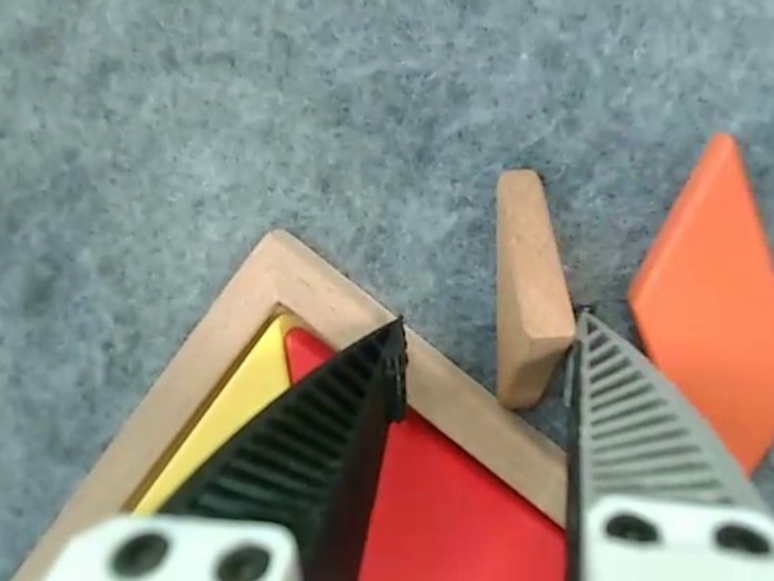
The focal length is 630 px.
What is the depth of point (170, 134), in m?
0.126
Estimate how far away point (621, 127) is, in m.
0.115
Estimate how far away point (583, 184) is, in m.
0.118
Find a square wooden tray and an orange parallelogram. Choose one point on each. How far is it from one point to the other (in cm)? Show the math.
Square wooden tray: pixel (273, 261), depth ≈ 12.1 cm
Orange parallelogram: pixel (719, 290), depth ≈ 11.0 cm
Offset across the image ≈ 8.0 cm
Depth offset = 12.1 - 11.0 = 1.1 cm
Distance = √(offset across the image² + depth offset²) = √(8.0² + 1.1²) = 8.1 cm
